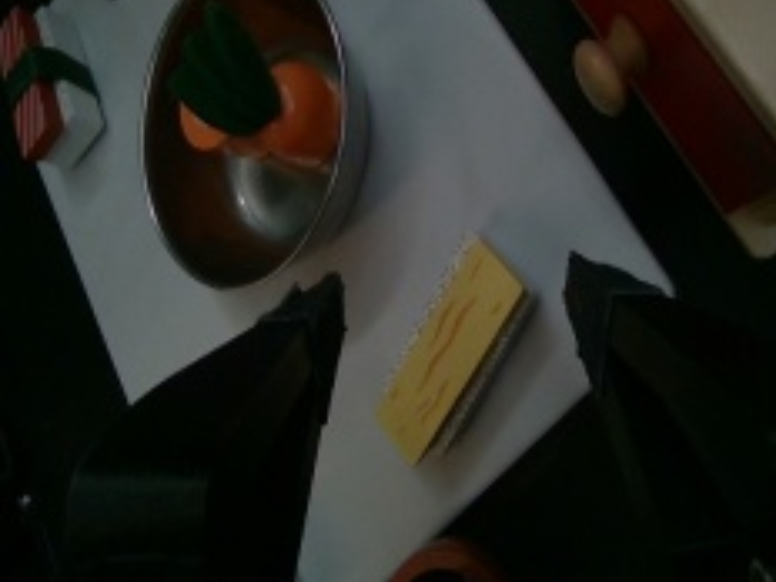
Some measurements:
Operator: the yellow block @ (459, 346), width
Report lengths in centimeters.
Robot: 3.0 cm, roughly.
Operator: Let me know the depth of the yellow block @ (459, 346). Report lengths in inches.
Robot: That's 8.6 in.
